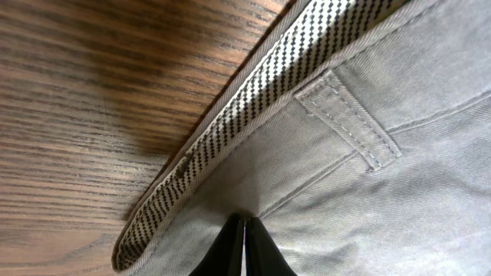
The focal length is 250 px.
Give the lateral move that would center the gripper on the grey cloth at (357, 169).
4.1 cm to the right
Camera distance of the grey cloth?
roughly 8.9 cm
